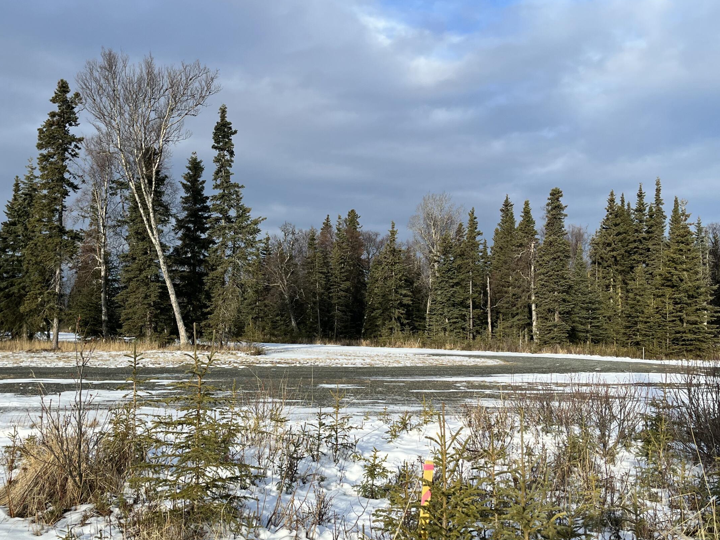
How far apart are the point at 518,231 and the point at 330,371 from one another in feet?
127

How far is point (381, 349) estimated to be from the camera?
37490 millimetres

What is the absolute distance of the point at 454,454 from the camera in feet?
11.9

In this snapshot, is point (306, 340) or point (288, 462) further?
point (306, 340)

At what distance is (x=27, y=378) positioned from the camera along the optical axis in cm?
1525

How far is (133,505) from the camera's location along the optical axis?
15.0ft

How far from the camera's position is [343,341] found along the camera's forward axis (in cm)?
5061

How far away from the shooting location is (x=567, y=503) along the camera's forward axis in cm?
469

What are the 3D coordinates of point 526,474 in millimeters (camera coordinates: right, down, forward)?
(1760, 2172, 5627)

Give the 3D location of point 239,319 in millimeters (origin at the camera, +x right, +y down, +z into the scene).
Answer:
(-6725, 2818, 29600)

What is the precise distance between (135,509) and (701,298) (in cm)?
3968

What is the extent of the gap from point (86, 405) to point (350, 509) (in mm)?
3792

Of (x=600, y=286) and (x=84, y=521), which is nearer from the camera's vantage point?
(x=84, y=521)

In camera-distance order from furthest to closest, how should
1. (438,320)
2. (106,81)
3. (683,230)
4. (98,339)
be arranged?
1. (438,320)
2. (683,230)
3. (98,339)
4. (106,81)

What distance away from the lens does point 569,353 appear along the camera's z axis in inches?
1519

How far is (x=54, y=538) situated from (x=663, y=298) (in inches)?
1600

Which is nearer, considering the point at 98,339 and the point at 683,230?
the point at 98,339

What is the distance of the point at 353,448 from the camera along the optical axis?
22.3 feet

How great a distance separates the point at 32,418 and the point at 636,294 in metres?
43.9

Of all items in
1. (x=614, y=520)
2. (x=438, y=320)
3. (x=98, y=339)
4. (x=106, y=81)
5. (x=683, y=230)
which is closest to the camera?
(x=614, y=520)

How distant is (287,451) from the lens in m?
6.10

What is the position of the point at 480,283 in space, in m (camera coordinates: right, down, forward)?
(11.69, 1.38, 53.01)

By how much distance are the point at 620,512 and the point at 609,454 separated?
5.86ft
